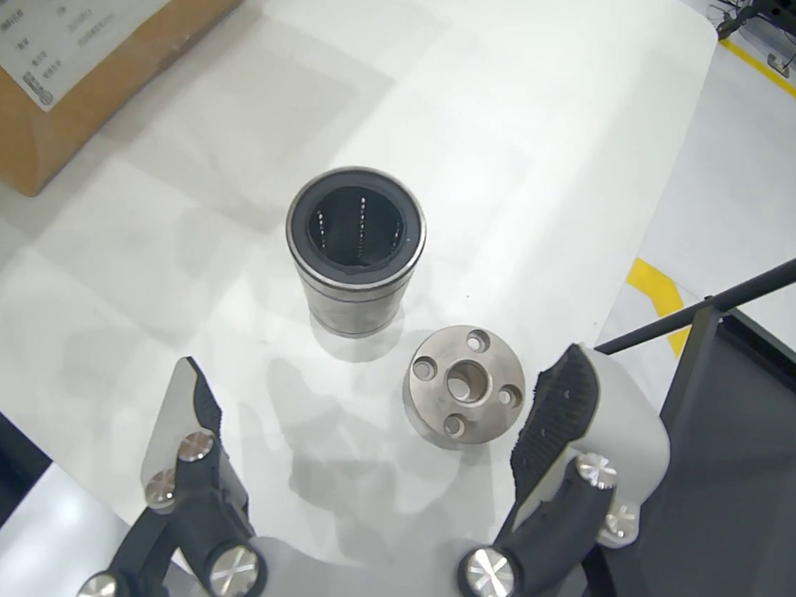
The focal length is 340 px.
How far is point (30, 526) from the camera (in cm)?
38.5
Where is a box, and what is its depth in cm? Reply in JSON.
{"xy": [31, 143], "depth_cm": 17.6}
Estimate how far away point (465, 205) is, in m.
0.207
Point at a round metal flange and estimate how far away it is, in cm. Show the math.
Position in the image: (462, 379)
Opposite edges: (404, 394), (523, 375)
Size in the image = sqrt((523 - 404)^2 + (394 - 375)^2) = 121 px
Actual size: about 5.9 cm
Depth = focal length * actual size / size in the image = 340 * 5.9 / 121 = 16.6 cm
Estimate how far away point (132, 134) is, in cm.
20.7
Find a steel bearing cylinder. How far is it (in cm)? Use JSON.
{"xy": [355, 231], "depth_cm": 15.3}
